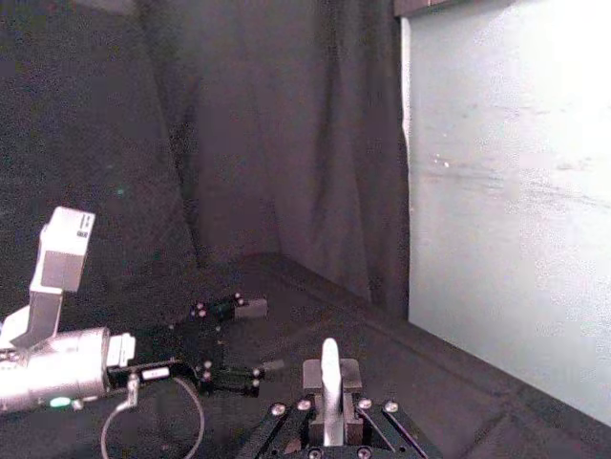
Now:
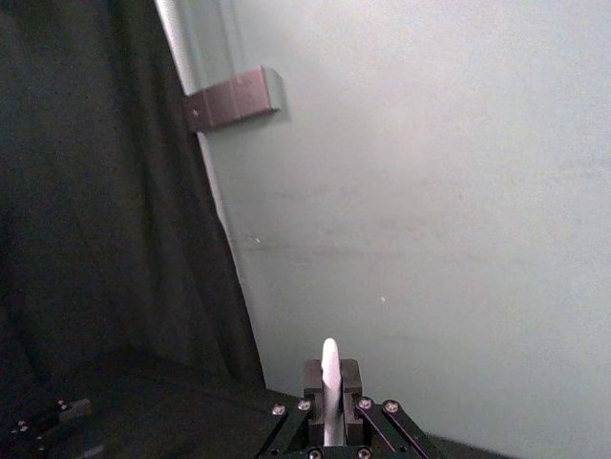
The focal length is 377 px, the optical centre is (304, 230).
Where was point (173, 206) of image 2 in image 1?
[354, 108]
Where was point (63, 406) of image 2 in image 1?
[240, 301]
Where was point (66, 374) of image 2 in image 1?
[223, 266]
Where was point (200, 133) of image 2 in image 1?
[404, 18]
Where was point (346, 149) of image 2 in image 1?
out of view
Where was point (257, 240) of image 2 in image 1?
[446, 165]
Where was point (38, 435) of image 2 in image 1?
[216, 326]
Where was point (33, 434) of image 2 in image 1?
[212, 323]
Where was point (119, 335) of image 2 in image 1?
[274, 240]
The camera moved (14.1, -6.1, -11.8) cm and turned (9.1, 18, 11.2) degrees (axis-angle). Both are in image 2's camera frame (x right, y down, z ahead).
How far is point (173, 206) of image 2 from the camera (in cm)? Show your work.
Match in image 1: (354, 108)
Lens distortion: small
Without the rotation = (354, 108) rotated by (-9.1, -18, -11.2) degrees = (217, 174)
Disparity in x = 217 - 173 = 44 px
Pixels from centre = 217 - 304 = -87 px
Depth = (focal length · move right - pixels from centre · move ahead) / disparity = (377 · 14.1 - (-87) · (-11.8)) / 44 = (5315.7 - 1026.6) / 44 = 4289.1 / 44 = 97.5 cm
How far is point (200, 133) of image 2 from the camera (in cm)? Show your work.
Match in image 1: (404, 18)
Lens distortion: small
Without the rotation = (404, 18) rotated by (-9.1, -18, -11.2) degrees = (248, 91)
Disparity in x = 248 - 200 = 48 px
Pixels from centre = 248 - 304 = -56 px
Depth = (focal length · move right - pixels from centre · move ahead) / disparity = (377 · 14.1 - (-56) · (-11.8)) / 48 = (5315.7 - 660.8) / 48 = 4654.9 / 48 = 97.0 cm
